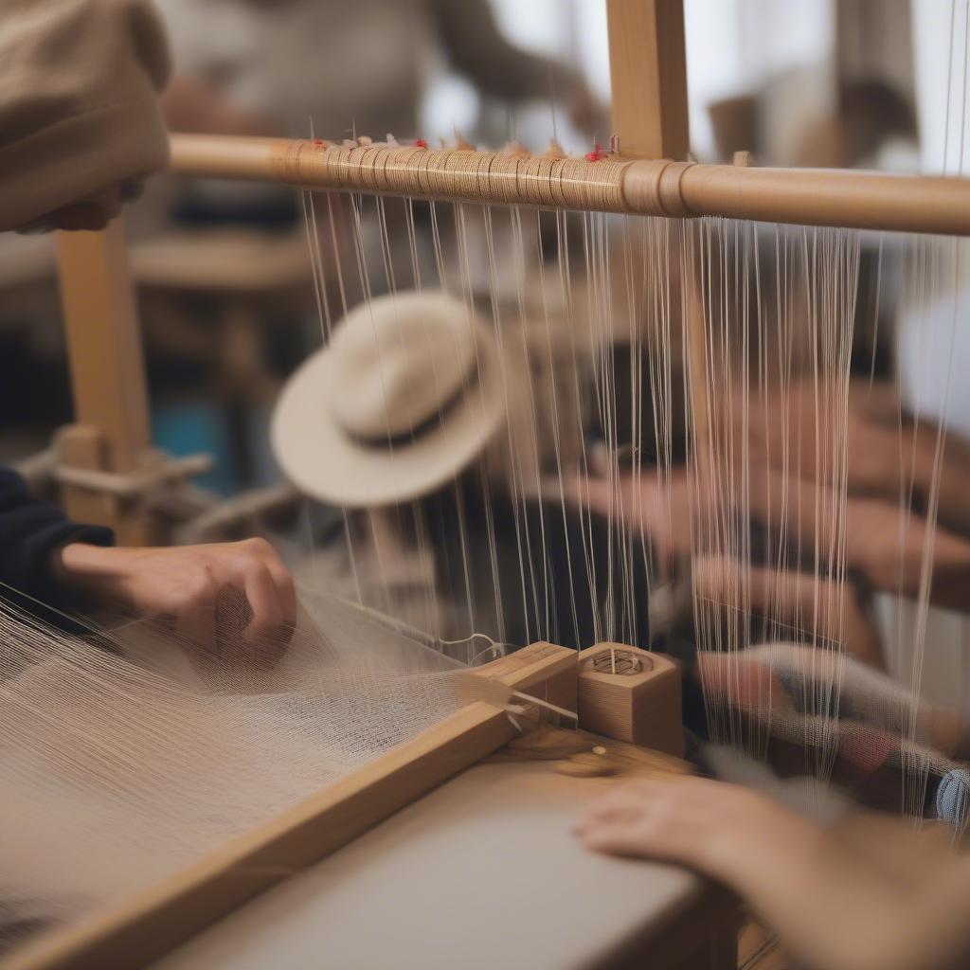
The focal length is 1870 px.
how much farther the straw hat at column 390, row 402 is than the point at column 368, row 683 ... 0.4 m
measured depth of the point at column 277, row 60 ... 2.3 m
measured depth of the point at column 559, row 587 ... 1.8 m
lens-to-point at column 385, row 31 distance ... 2.2 m
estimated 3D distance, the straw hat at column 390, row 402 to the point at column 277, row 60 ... 0.5 m
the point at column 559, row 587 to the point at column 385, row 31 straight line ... 0.8 m
